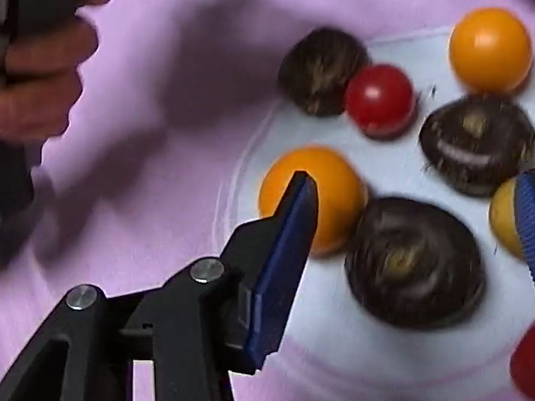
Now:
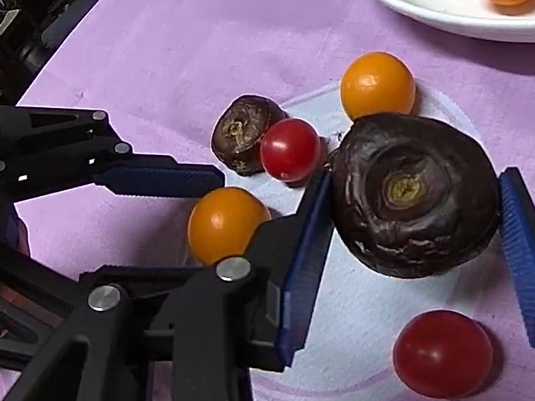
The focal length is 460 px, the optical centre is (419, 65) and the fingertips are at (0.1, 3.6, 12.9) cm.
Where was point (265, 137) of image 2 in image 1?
[352, 80]
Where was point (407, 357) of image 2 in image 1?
[529, 361]
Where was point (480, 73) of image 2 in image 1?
out of view
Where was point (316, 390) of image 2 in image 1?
[383, 383]
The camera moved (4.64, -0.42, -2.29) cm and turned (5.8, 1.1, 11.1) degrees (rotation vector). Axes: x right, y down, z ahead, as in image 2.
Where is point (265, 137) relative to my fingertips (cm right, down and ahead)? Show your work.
In image 1: (352, 80)
Lens distortion: too large to triangulate
Depth by eye ~ 20.7 cm
Right of the camera ~ -7.3 cm
Down from the camera ~ 3.4 cm
From the fingertips = (right, down, depth) - fingertips = (-7.3, 3.4, 20.7) - (0.1, 3.6, 12.9) = (-7.4, -0.2, 7.8) cm
Between the fingers? no
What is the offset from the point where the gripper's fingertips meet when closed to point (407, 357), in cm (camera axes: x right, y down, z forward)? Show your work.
In image 1: (529, 361)
Lens distortion: too large to triangulate
Depth by eye ~ 11.9 cm
Right of the camera ~ -0.4 cm
Down from the camera ~ 8.9 cm
From the fingertips = (right, down, depth) - fingertips = (-0.4, 8.9, 11.9) - (0.1, 3.6, 12.9) = (-0.5, 5.3, -1.0) cm
Between the fingers? no
